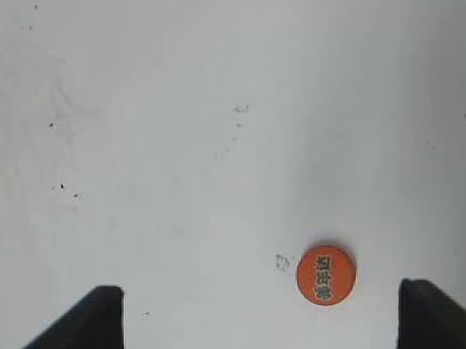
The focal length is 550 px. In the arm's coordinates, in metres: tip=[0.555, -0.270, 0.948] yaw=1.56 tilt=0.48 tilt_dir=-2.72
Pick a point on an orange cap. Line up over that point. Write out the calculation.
Orange cap: at (325, 270)
Going straight down, the gripper lands at: (322, 263)
Offset right in the image ≈ 0.001 m
Offset up in the image ≈ -0.003 m
Image right, in the arm's axes = (cos(yaw), sin(yaw)) = (cos(1.56), sin(1.56)) = (0.011, 1.000)
Image up, in the arm's axes = (-sin(yaw), cos(yaw)) = (-1.000, 0.011)
Move = offset right * image right + offset up * image up = 0.001 * (0.011, 1.000) + (-0.003) * (-1.000, 0.011) = (0.003, 0.001) m
Target = tip + move = (0.555, -0.270) + (0.003, 0.001) = (0.558, -0.269) m
Length of the move = sqrt(0.003^2 + 0.001^2) = 0.003 m
Lined up already (within 0.02 m)? 0.003 < 0.02, so yes
